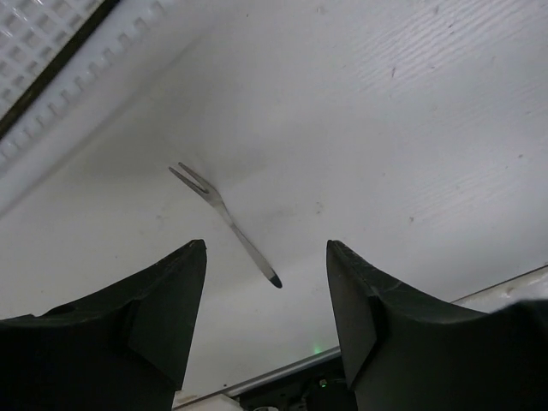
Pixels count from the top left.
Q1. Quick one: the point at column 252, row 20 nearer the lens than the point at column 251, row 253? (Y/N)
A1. Y

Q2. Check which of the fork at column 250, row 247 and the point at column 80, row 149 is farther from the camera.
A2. the fork at column 250, row 247

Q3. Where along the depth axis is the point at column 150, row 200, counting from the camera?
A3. 19.1 centimeters

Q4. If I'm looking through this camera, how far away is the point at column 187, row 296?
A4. 12.0 centimeters

